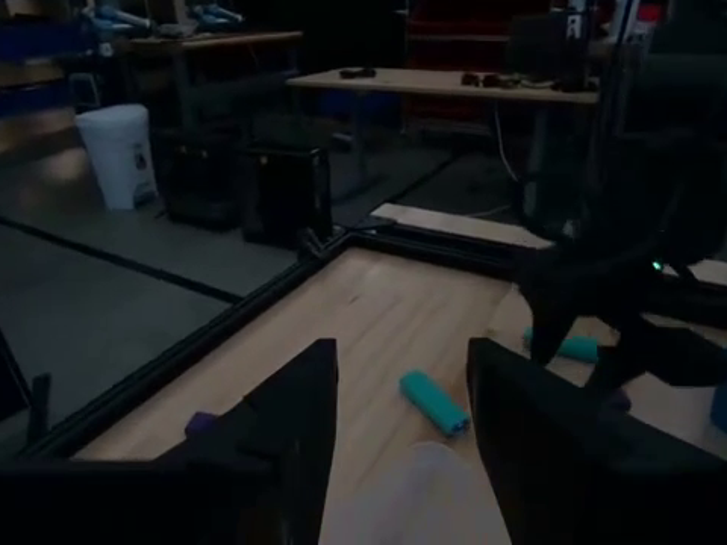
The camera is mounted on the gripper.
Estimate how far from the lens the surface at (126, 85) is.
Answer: The estimated depth of the surface at (126, 85) from the camera is 3.39 m.
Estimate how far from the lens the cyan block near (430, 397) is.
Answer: The estimated depth of the cyan block near (430, 397) from the camera is 0.45 m.
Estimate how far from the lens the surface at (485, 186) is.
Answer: The estimated depth of the surface at (485, 186) from the camera is 3.24 m.
